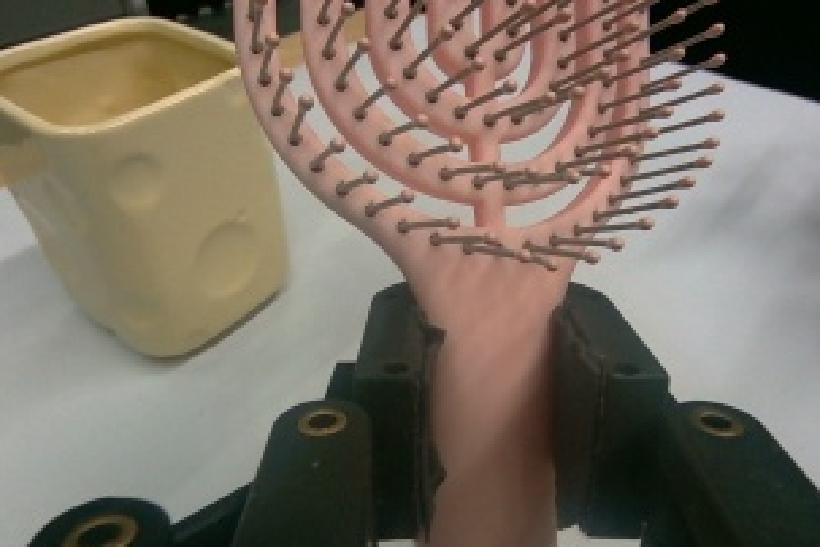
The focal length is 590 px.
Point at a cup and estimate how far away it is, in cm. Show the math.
Pixel: (158, 277)
Edge pixels: (76, 31), (225, 328)
Apparent size = √((225 − 76)² + (328 − 31)²) = 332 px
Real size ≈ 12.9 cm
Distance = focal length × real size ÷ apparent size = 590 × 12.9 ÷ 332 = 22.9 cm
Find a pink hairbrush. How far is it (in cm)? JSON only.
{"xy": [431, 117], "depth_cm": 8.2}
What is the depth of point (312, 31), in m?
0.079
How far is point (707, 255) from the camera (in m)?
0.317
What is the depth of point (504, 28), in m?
0.081
